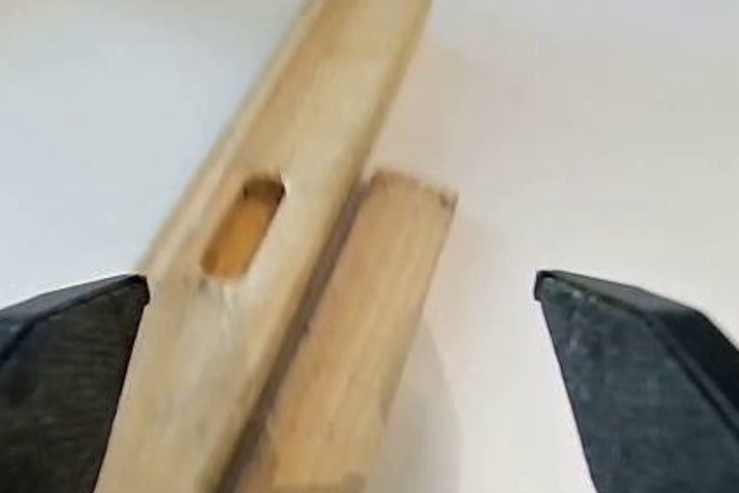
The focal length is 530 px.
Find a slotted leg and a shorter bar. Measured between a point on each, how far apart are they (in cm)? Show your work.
Slotted leg: pixel (317, 88), depth ≈ 13.3 cm
Shorter bar: pixel (353, 331), depth ≈ 10.7 cm
Offset across the image ≈ 5.8 cm
Depth offset = 13.3 - 10.7 = 2.6 cm
Total distance = sqrt(offset across the image^2 + depth offset^2) = sqrt(5.8^2 + 2.6^2) = 6.4 cm
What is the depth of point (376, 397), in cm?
10.1
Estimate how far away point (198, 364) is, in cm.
10.0
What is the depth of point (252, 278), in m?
0.109
